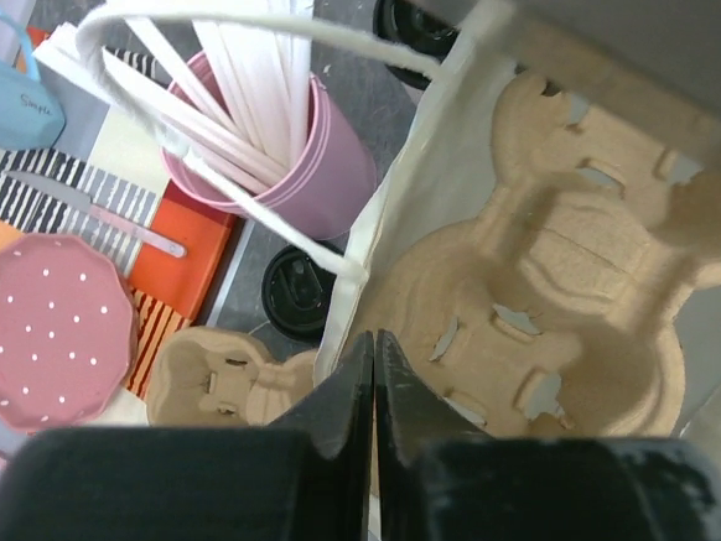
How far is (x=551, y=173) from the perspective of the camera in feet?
0.538

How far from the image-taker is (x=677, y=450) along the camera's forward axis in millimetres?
34

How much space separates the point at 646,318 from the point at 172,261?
0.416m

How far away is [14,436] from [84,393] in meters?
0.103

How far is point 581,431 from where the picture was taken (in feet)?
0.560

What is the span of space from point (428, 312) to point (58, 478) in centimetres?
14.8

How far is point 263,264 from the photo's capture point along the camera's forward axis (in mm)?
451

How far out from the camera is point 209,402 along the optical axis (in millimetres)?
437

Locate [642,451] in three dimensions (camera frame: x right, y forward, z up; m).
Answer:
(0.020, 0.033, -0.013)

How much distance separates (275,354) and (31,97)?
1.099 ft

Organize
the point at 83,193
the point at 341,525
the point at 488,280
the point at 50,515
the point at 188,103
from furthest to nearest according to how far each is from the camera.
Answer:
the point at 83,193
the point at 188,103
the point at 488,280
the point at 341,525
the point at 50,515

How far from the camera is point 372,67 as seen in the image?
0.438 metres

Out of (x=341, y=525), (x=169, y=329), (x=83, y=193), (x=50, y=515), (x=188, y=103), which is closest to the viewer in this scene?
(x=50, y=515)

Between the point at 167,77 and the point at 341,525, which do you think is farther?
the point at 167,77

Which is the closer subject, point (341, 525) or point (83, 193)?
point (341, 525)

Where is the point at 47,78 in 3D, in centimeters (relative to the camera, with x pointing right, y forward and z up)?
(-32.6, 51.6, 20.0)

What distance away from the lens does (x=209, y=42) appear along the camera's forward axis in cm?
28.6

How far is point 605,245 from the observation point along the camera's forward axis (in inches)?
6.06

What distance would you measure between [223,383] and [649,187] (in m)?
0.368

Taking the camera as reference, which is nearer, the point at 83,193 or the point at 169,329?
the point at 169,329

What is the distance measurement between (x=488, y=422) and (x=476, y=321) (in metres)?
0.042

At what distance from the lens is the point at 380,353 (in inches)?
4.72

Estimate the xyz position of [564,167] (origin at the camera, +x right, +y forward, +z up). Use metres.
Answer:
(0.079, 0.184, 0.040)
